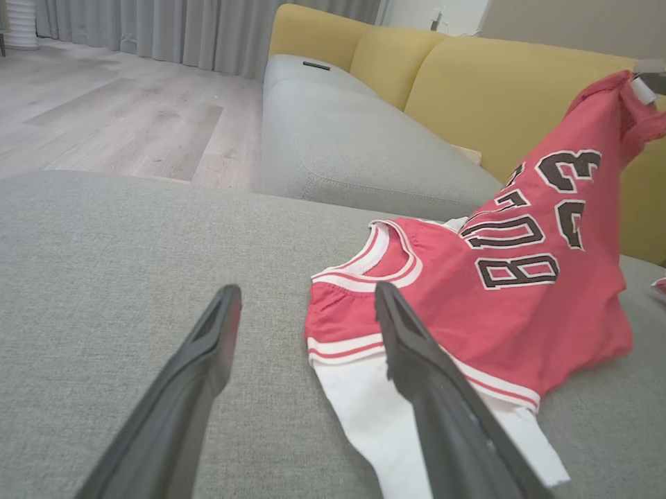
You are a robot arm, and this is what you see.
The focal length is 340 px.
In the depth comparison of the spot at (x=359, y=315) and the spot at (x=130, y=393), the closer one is the spot at (x=130, y=393).
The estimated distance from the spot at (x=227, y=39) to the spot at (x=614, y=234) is 3.707 m.
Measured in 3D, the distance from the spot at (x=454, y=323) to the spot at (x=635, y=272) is 0.454 m.
